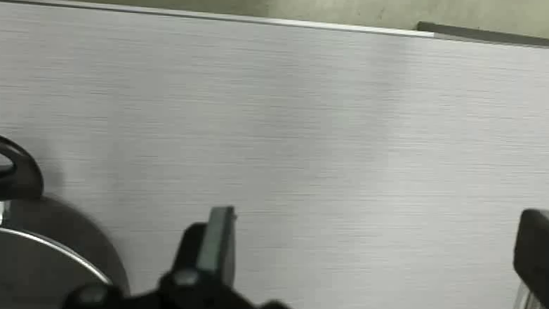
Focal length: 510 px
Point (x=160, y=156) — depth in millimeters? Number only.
510
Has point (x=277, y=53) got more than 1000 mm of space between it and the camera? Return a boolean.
False
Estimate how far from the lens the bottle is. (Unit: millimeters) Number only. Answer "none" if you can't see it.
none
